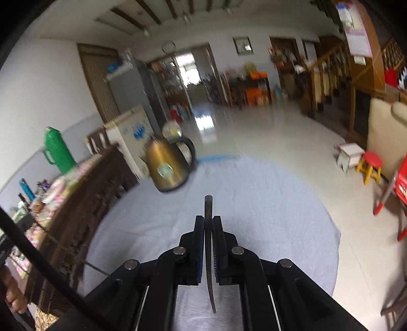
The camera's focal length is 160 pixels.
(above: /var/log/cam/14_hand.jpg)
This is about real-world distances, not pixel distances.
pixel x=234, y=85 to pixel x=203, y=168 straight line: 3.75 m
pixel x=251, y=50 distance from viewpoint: 3.20 m
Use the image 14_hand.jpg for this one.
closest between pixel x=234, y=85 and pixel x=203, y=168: pixel x=203, y=168
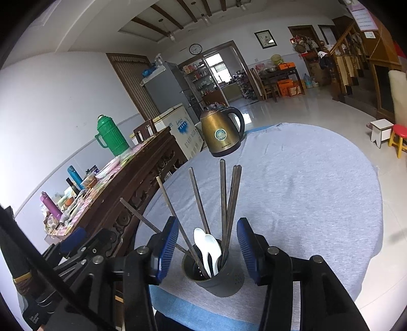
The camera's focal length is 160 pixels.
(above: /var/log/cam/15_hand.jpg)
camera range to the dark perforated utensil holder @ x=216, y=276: 0.19 m
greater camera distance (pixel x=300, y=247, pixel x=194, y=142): pixel x=194, y=142
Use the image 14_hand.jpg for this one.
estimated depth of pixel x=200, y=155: 2.19 m
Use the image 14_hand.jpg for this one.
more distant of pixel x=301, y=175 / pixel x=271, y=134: pixel x=271, y=134
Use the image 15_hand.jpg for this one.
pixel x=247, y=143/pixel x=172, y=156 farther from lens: pixel x=172, y=156
